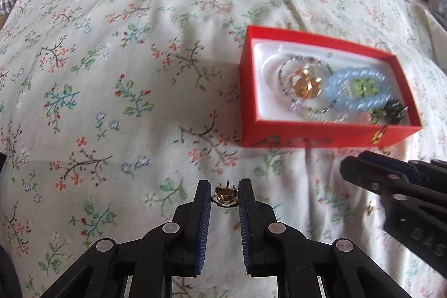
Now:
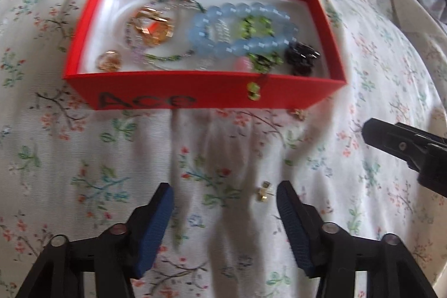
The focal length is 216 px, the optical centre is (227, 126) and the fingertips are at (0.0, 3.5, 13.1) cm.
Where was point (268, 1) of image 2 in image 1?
[367, 63]
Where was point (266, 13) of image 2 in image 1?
[372, 76]
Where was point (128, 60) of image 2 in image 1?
[288, 109]
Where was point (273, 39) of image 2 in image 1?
[379, 97]
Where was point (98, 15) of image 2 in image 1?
[254, 65]
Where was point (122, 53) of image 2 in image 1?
[280, 102]
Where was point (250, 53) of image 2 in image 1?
[369, 108]
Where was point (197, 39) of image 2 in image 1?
[336, 97]
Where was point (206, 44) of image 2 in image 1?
[343, 101]
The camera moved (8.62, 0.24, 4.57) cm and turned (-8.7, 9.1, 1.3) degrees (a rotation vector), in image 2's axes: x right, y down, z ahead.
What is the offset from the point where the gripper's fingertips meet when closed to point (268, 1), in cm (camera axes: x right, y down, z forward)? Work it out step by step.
Same point in image 1: (367, 63)
Lens distortion: too large to triangulate
Depth ~ 15.5 cm
Right of the camera ~ 3.4 cm
Down from the camera ~ -10.3 cm
Offset = (right, down, depth) - fingertips = (3.4, -10.3, 15.5) - (0.0, 3.5, 13.1) = (3.4, -13.8, 2.4) cm
Between the fingers? no
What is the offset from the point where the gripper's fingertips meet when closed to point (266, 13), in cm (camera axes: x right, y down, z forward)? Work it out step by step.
Same point in image 1: (372, 76)
Lens distortion: too large to triangulate
Depth ~ 14.7 cm
Right of the camera ~ 3.0 cm
Down from the camera ~ -8.7 cm
Offset = (right, down, depth) - fingertips = (3.0, -8.7, 14.7) - (0.0, 3.5, 13.1) = (3.0, -12.2, 1.6) cm
Between the fingers? no
